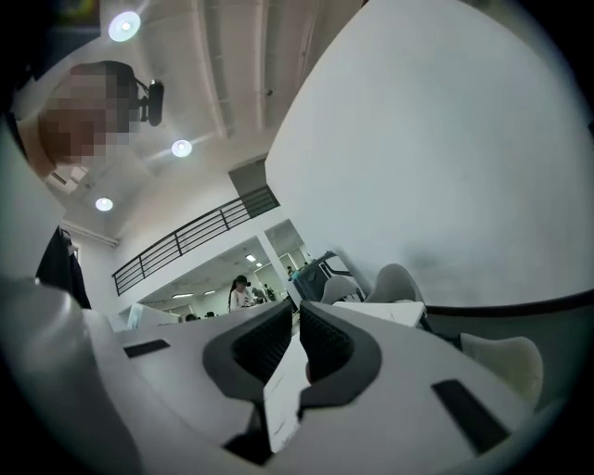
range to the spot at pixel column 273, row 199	3985 millimetres
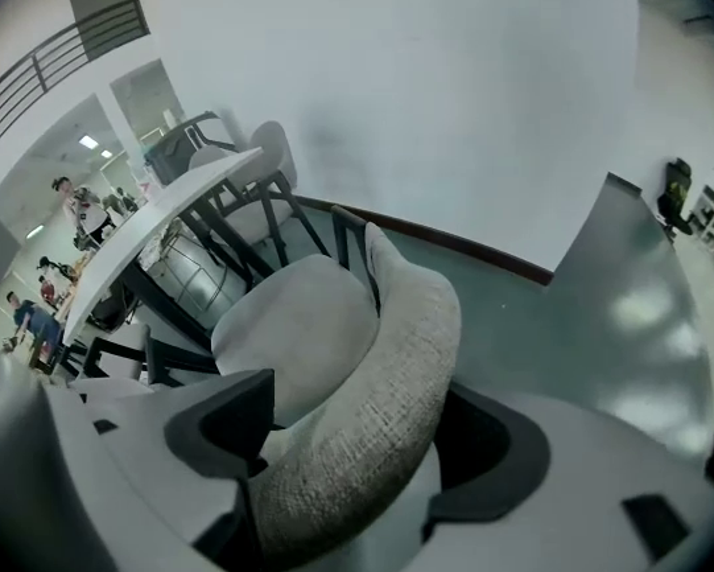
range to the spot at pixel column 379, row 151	927 millimetres
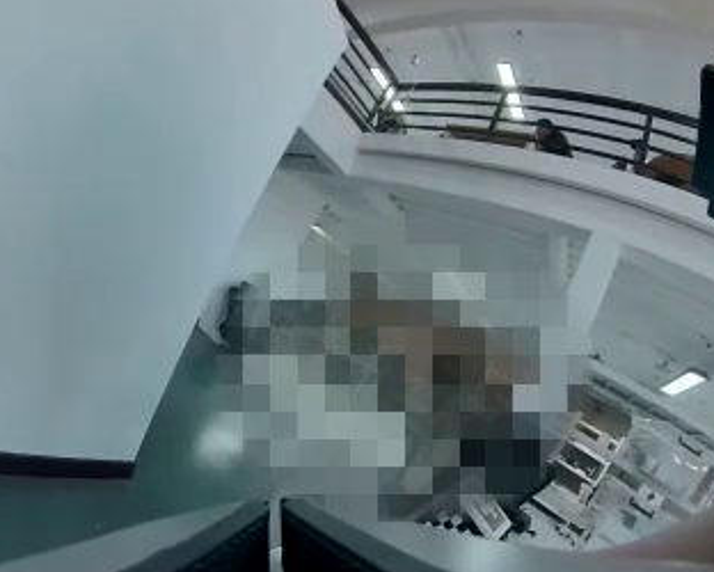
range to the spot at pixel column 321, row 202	4835 millimetres
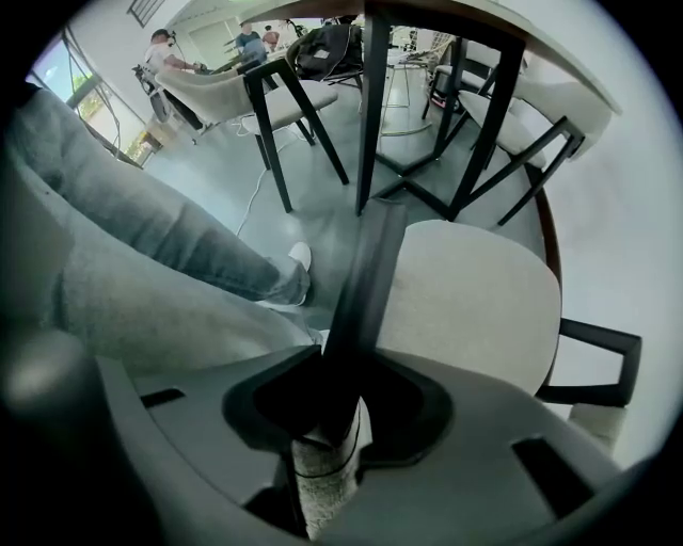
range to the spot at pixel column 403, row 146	852 millimetres
